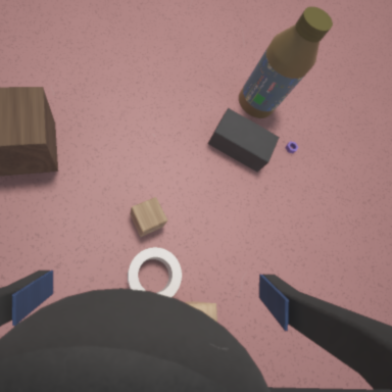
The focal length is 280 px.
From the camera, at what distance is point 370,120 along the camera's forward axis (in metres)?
0.425

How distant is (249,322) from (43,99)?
0.935ft

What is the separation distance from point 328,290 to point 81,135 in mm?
319

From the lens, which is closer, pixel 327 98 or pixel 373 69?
pixel 327 98

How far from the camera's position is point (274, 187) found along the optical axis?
1.116 feet

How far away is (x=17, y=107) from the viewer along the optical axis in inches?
8.85

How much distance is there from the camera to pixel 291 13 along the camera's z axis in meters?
0.461

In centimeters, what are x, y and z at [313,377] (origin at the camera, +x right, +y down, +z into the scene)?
(11.4, 17.6, 27.9)

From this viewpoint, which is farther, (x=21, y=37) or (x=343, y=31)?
(x=343, y=31)

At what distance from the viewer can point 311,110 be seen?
40.0cm

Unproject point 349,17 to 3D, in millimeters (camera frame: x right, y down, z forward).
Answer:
(262, -306, 499)

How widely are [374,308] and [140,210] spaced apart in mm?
279

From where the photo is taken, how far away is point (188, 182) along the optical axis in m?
0.310

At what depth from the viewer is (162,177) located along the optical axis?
0.304m

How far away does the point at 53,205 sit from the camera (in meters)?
0.262

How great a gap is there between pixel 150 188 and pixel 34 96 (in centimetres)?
13.8
